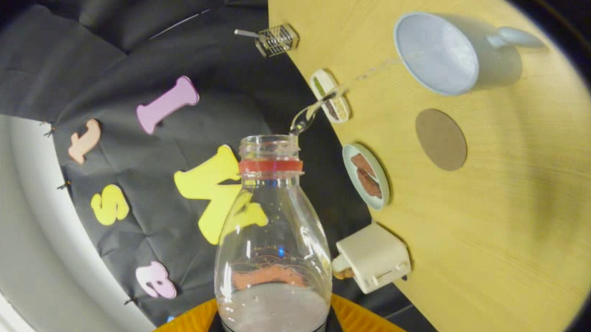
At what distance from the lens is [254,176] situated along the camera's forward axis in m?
0.099

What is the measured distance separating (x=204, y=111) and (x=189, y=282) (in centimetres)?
80.8

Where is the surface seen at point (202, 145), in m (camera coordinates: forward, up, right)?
(0.811, 0.096, -0.341)

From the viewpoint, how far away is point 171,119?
0.784 metres

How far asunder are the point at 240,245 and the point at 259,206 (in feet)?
0.069

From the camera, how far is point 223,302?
0.086 m

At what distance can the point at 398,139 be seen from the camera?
385mm

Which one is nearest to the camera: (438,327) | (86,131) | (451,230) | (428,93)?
(428,93)

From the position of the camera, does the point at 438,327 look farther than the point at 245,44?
No

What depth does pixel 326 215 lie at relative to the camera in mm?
840

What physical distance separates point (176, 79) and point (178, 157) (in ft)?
1.247

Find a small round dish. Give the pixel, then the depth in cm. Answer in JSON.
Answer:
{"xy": [366, 175], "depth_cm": 59.1}

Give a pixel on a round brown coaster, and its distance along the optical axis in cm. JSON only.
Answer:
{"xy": [441, 139], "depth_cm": 27.2}

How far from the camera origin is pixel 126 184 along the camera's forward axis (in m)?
0.769

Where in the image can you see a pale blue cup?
(440,54)

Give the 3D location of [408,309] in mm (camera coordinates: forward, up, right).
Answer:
(797, -749, 579)

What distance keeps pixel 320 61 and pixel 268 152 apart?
50.1 centimetres

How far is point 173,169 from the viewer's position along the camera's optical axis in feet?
2.614

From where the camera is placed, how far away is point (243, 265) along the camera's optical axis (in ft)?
0.286

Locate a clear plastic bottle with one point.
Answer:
(272, 254)

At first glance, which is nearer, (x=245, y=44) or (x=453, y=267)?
(x=453, y=267)

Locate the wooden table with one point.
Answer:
(522, 247)
